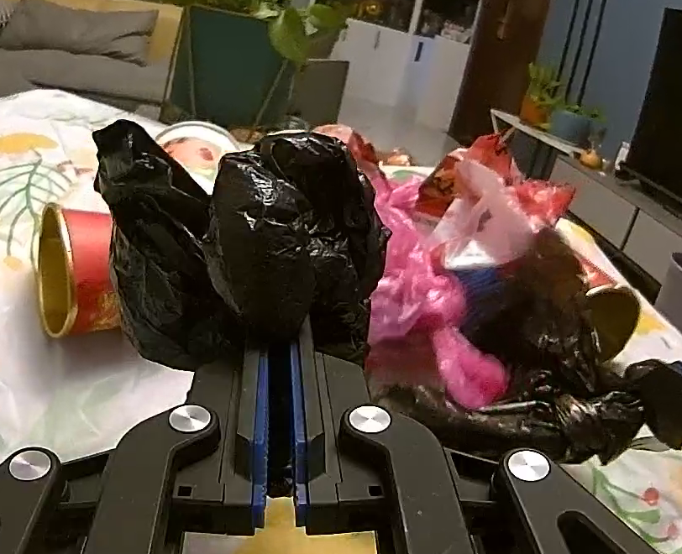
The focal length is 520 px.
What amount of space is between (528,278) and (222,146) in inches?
7.97

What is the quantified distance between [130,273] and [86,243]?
102mm

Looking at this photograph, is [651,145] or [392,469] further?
[651,145]

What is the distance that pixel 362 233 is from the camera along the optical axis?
120 mm

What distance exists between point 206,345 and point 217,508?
0.147ft

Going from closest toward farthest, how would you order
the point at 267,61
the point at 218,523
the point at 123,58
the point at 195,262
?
the point at 218,523, the point at 195,262, the point at 267,61, the point at 123,58

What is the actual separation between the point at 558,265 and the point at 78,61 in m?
1.773

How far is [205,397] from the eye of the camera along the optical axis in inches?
3.45

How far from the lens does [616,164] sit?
226.1cm

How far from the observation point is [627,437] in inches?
7.11

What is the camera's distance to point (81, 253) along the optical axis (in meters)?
0.189

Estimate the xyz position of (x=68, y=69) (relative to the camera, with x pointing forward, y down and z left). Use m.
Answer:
(1.405, -0.664, 0.890)

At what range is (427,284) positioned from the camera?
0.836 feet

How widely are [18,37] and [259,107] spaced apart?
5.295 ft

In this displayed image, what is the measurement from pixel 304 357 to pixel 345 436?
0.021m

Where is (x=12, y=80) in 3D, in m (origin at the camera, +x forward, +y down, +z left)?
(1.197, -0.555, 0.964)

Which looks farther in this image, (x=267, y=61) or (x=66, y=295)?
(x=267, y=61)

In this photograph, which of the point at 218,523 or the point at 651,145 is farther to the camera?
the point at 651,145

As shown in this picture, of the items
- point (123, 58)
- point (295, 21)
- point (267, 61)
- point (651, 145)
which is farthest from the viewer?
point (651, 145)

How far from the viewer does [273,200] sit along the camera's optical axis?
0.331ft

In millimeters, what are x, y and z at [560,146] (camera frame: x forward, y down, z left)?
(2410, -628, -1147)

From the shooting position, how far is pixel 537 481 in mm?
71

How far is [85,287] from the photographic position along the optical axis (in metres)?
0.189
